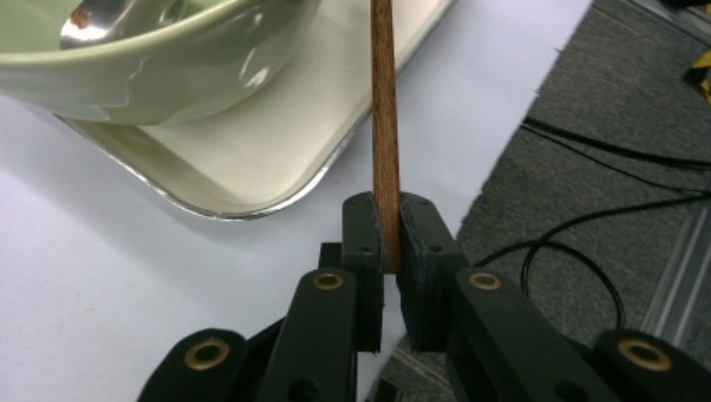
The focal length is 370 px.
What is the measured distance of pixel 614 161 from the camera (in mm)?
840

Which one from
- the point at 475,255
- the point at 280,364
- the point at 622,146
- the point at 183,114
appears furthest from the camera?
the point at 622,146

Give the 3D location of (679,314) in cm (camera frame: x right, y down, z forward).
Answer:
(69.2, 23.9, 76.7)

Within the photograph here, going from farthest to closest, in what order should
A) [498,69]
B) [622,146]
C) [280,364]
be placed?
[622,146] > [498,69] > [280,364]

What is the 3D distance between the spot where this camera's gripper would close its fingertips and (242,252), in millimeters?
46

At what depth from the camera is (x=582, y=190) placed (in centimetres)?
81.7

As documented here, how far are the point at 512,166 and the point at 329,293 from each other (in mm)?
838

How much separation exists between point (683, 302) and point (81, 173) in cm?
105.4

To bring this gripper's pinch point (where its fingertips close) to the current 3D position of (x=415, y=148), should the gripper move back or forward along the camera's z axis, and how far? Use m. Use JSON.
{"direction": "forward", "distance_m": 0.021}

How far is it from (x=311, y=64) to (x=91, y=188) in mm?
87

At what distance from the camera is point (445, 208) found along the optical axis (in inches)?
5.05

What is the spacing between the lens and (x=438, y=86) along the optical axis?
141mm

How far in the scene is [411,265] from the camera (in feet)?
0.28

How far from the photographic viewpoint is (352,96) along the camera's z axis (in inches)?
5.30

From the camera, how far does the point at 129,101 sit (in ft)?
0.26

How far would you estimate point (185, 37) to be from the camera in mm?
63

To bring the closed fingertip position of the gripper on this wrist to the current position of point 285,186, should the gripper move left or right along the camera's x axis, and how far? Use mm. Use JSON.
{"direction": "left", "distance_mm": 32}

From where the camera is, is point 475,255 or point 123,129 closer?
point 123,129

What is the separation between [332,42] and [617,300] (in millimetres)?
882

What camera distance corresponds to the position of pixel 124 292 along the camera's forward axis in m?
0.11

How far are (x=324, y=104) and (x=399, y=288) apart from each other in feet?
0.24

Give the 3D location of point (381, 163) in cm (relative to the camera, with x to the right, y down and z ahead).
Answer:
(0.8, -1.1, 10.2)

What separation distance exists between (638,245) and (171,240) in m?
0.97

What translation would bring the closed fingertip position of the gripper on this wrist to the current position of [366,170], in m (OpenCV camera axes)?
(-0.005, -0.020, 0.017)

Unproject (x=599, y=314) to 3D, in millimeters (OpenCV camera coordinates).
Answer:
(514, 235, 754)

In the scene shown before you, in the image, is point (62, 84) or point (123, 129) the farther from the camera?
point (123, 129)

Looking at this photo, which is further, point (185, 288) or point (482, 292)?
point (185, 288)
